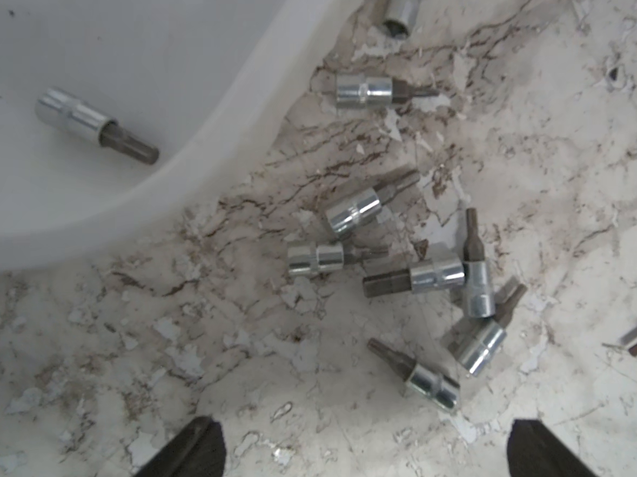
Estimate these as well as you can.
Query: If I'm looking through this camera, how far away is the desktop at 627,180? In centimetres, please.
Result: approx. 12.0 centimetres
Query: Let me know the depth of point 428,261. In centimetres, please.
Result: approx. 11.9 centimetres
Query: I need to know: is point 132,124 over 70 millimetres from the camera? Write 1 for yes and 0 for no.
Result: 1
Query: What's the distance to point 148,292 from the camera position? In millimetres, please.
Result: approx. 130 millimetres
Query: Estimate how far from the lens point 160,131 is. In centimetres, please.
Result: approx. 12.5 centimetres
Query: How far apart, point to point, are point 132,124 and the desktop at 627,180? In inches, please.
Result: approx. 6.8 inches
